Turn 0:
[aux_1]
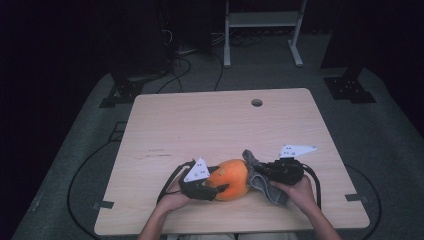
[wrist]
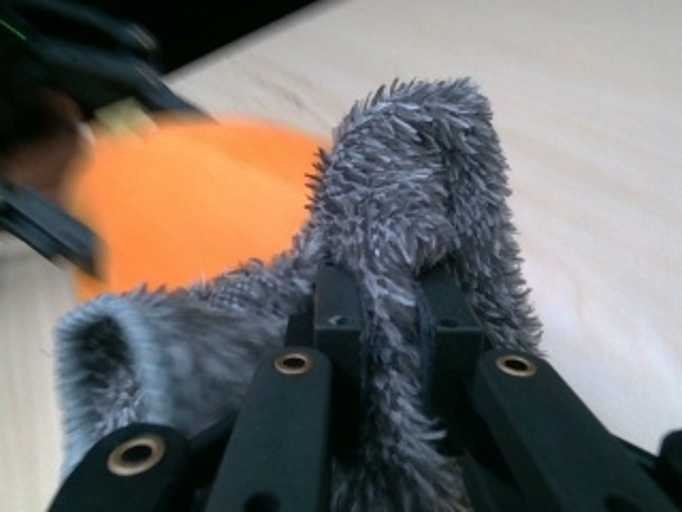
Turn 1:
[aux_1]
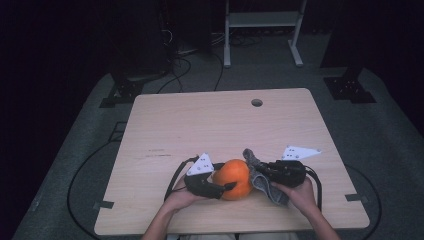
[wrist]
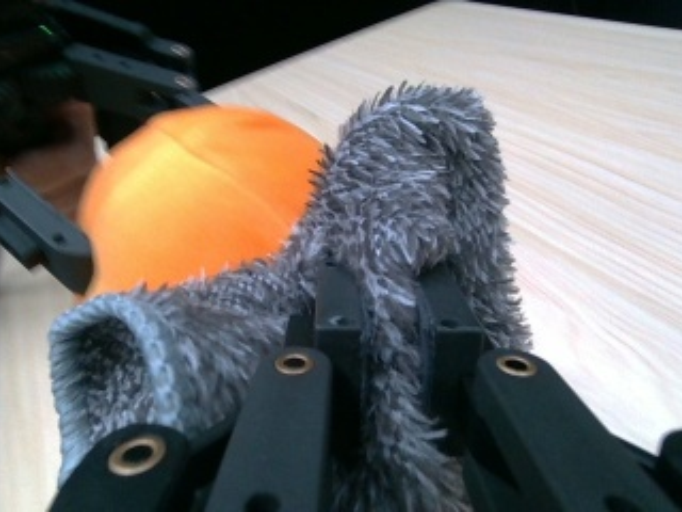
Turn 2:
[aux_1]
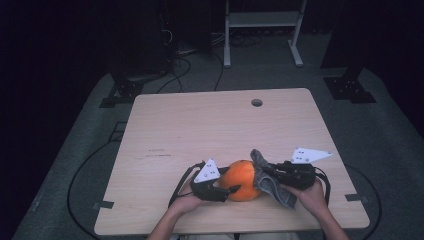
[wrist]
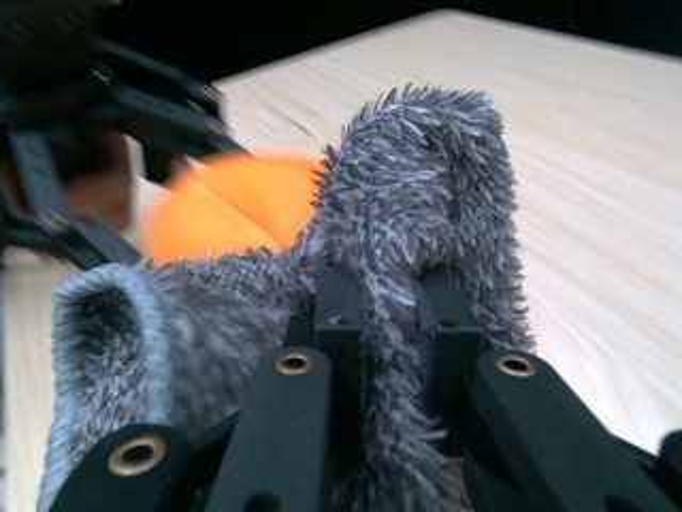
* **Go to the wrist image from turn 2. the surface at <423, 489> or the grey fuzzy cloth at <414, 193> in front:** The surface at <423, 489>.
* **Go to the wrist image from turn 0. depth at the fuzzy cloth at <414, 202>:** 9cm.
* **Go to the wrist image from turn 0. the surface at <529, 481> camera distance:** 5cm.
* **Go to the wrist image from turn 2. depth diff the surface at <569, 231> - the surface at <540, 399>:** 22cm.
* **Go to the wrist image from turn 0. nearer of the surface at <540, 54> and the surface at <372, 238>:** The surface at <372, 238>.
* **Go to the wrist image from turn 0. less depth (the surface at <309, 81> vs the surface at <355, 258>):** The surface at <355, 258>.
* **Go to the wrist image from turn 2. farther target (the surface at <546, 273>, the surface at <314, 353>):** The surface at <546, 273>.
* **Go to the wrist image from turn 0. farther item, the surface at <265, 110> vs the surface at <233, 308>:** The surface at <265, 110>.
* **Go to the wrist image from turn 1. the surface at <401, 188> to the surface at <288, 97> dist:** 41cm.
